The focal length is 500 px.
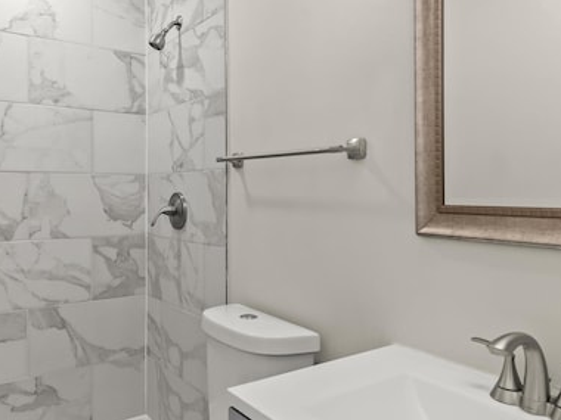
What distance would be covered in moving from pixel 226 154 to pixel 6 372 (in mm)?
1296

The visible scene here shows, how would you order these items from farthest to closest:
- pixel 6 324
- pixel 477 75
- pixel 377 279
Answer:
1. pixel 6 324
2. pixel 377 279
3. pixel 477 75

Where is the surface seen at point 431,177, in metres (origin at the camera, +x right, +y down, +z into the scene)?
(0.32, -0.07, 1.09)

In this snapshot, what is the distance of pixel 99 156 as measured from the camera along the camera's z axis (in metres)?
2.23

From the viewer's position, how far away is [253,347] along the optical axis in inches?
53.0

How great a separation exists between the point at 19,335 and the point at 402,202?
1.72 m

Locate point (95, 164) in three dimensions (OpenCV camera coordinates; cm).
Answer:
(-84, -21, 222)

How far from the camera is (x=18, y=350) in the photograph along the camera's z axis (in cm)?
206

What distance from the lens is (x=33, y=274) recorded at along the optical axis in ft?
6.83

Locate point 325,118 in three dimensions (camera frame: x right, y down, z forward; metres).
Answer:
(0.12, -0.25, 1.36)

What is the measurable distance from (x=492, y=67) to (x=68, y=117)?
1.77 m

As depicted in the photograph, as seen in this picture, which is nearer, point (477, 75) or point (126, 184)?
point (477, 75)

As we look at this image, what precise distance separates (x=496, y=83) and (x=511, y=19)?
119mm

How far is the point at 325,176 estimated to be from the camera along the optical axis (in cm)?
137

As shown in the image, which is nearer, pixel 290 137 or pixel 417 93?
pixel 417 93

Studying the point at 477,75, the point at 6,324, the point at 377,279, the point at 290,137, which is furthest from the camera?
the point at 6,324

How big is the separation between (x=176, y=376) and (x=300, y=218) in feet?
3.53

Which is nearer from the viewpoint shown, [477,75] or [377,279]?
[477,75]

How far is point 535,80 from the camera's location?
93 centimetres

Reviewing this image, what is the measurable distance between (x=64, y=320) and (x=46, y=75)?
106cm

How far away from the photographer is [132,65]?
231 centimetres

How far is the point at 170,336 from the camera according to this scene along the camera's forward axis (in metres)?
2.18

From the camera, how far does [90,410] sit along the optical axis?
7.42 feet
